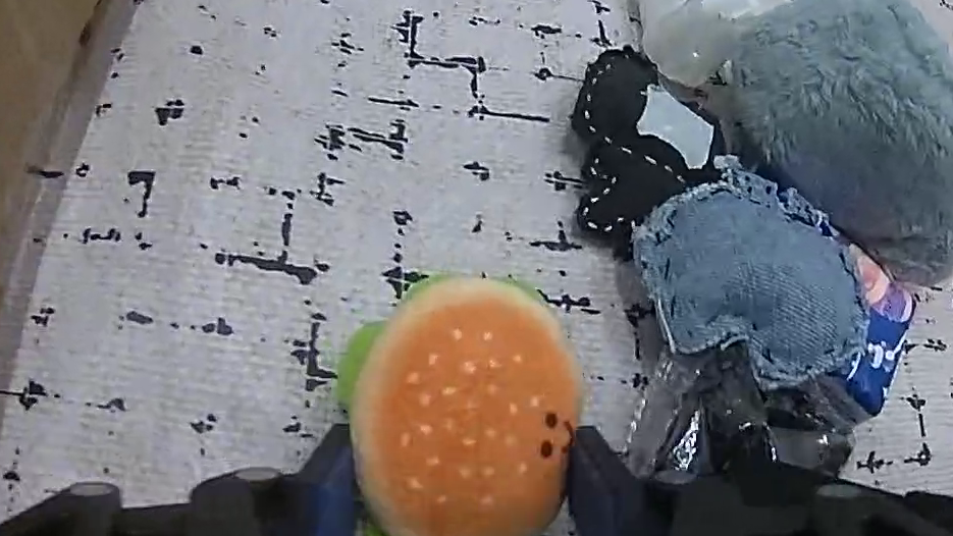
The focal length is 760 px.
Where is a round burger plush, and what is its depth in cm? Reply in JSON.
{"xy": [464, 389], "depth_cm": 13.6}
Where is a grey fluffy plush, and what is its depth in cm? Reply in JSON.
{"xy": [848, 99], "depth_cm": 18.7}
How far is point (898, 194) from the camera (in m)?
0.19
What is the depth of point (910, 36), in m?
0.18
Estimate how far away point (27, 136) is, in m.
0.15
